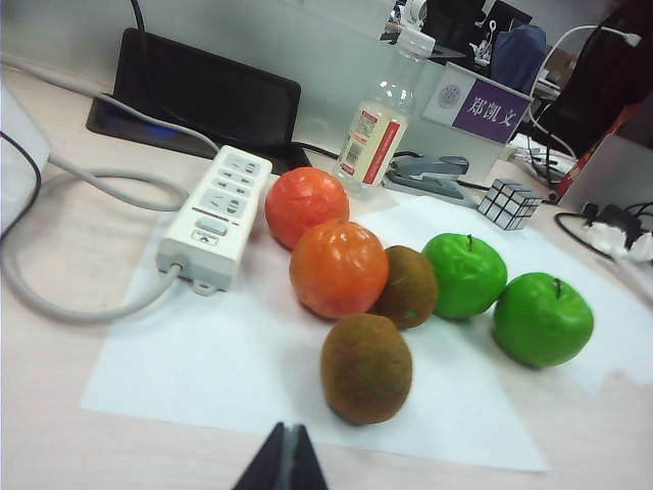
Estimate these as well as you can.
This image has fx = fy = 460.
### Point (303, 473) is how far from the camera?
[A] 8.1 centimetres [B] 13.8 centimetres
[A] 8.1 centimetres

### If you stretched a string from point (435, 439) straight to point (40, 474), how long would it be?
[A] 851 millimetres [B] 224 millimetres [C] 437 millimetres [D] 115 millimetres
[B] 224 millimetres

